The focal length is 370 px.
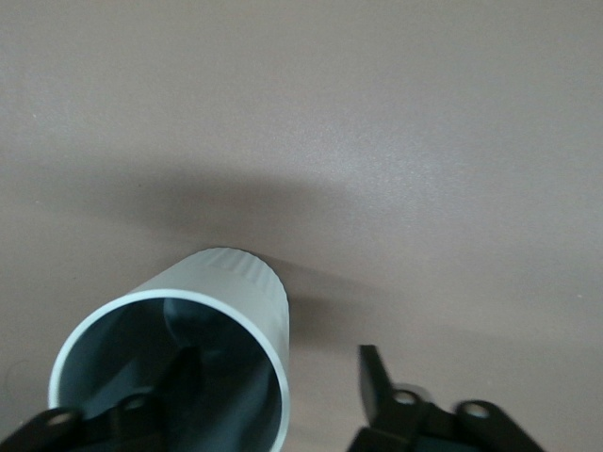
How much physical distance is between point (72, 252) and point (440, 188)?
207 millimetres

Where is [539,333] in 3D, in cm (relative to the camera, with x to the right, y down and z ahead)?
(13.6, 6.2, 20.9)

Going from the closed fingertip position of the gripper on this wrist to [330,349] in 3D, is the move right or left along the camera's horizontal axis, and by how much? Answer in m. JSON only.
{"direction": "right", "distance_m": 0.026}

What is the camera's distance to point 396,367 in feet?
0.694

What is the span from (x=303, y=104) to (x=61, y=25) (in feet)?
0.429

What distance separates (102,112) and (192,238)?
8.2 cm

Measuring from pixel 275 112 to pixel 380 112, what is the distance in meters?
0.055

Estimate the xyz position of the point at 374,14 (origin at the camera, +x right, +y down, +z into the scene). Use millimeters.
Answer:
(36, -110, 187)

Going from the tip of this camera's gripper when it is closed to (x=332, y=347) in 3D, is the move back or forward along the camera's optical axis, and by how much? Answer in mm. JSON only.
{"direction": "forward", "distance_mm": 46}

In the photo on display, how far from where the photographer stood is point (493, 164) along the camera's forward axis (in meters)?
0.197

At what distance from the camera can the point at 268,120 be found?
0.193 meters

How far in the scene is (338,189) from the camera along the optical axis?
0.651 ft

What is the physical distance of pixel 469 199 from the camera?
0.199 meters

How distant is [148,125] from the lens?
19.3 cm

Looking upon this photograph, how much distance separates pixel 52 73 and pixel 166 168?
0.076 m

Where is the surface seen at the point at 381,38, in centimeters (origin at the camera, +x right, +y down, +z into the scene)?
(4.0, -9.8, 18.8)

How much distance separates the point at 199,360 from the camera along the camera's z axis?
152 mm

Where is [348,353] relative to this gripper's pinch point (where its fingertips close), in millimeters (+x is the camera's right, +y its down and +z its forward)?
(36, 13, 46)

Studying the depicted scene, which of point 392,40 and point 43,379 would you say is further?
point 43,379

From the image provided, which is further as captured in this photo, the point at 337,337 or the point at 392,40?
the point at 337,337

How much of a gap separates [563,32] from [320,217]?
0.159 m

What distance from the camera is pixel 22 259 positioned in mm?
202

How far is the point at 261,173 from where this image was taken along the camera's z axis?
0.197 meters

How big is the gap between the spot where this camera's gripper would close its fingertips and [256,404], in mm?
28

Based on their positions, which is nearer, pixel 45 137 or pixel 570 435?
pixel 45 137
